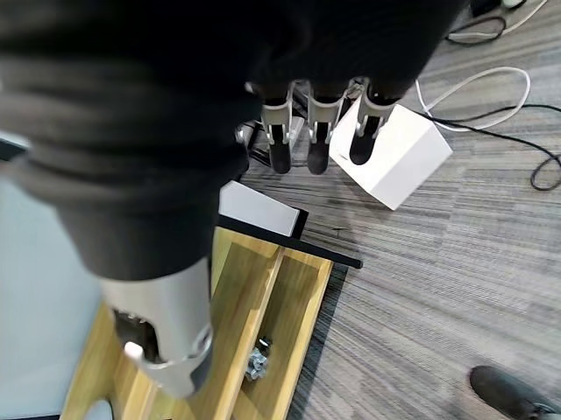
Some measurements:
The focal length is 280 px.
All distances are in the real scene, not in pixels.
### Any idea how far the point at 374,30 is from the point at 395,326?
~740 millimeters.

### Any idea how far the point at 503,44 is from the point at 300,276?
~782 millimeters.

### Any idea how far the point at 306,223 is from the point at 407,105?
~485 millimeters.

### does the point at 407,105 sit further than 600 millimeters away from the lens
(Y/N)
Y.

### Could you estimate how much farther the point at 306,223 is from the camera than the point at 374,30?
~951 millimeters.

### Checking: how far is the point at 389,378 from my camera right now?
~651 millimeters.

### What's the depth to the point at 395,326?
~676 millimeters.

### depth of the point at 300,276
~808 millimeters.

